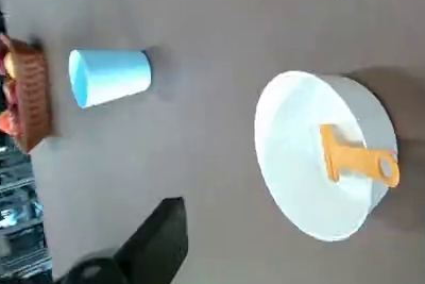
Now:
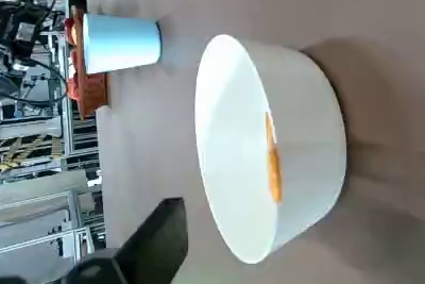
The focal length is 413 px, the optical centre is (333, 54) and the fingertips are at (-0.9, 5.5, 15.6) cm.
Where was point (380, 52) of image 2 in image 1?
[420, 75]
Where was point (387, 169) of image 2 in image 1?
out of view
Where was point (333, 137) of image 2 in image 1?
[390, 137]
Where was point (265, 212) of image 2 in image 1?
[335, 194]
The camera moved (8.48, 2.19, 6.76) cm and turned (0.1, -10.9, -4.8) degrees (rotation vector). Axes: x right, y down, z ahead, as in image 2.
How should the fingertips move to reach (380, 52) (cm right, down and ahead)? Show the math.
Match in image 1: (420, 75)
Lens distortion: small
Corrected for the turn = (420, 75) rotated by (-0.1, 10.9, 4.8) degrees = (504, 88)
Shift in x = 504 − 380 = 124 px
Pixels from centre = 504 − 333 = 171 px
Depth = (focal length × move right − pixels from centre × move ahead) / shift = (413 × 8.48 − 171 × 6.76) / 124 = (3502.24 − 1155.96) / 124 = 2346.28 / 124 = 18.9 cm
Right of the camera = (x − centre x) × depth / focal length = (380 − 333) × 18.9 / 413 = 2.2 cm
Down from the camera = (y − centre y) × depth / focal length = (52 − 54) × 18.9 / 413 = -0.1 cm
From the fingertips = (right, down, depth) − fingertips = (2.2, -0.1, 18.9) − (-0.9, 5.5, 15.6) = (3.1, -5.6, 3.3) cm
Would closing now pinch that exact spot? no
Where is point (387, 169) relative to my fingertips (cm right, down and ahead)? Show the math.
Match in image 1: out of view, so can't triangulate
Depth by eye ≈ 18.6 cm
Right of the camera = (x − centre x) × depth / focal length = (387 − 333) × 18.6 / 413 = 2.4 cm
Down from the camera = (y − centre y) × depth / focal length = (169 − 54) × 18.6 / 413 = 5.2 cm
From the fingertips = (right, down, depth) − fingertips = (2.4, 5.2, 18.6) − (-0.9, 5.5, 15.6) = (3.3, -0.3, 3.0) cm
Would closing now pinch that exact spot? no
